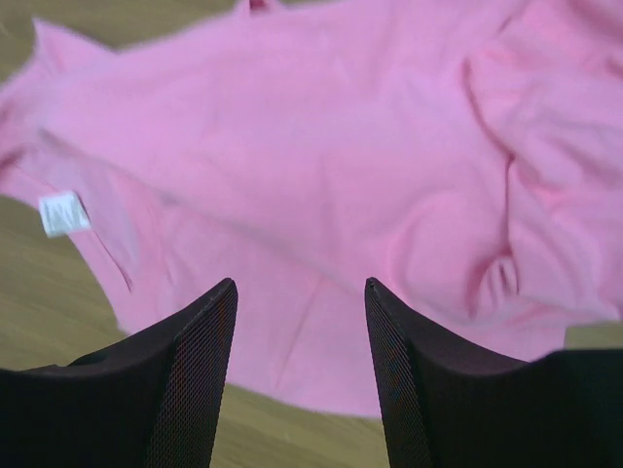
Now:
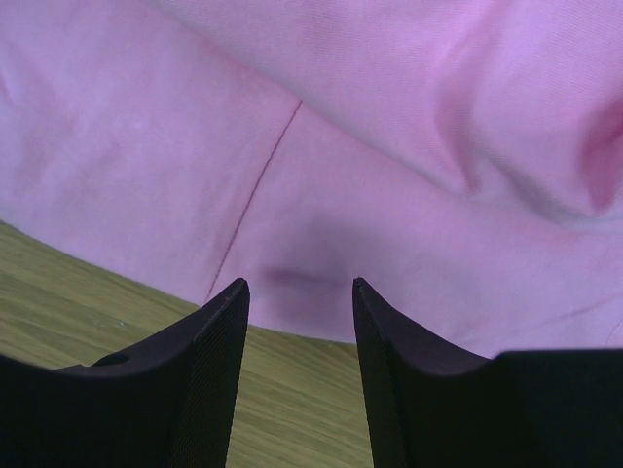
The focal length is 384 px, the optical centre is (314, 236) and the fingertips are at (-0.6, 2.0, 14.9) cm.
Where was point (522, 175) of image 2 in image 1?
[434, 303]
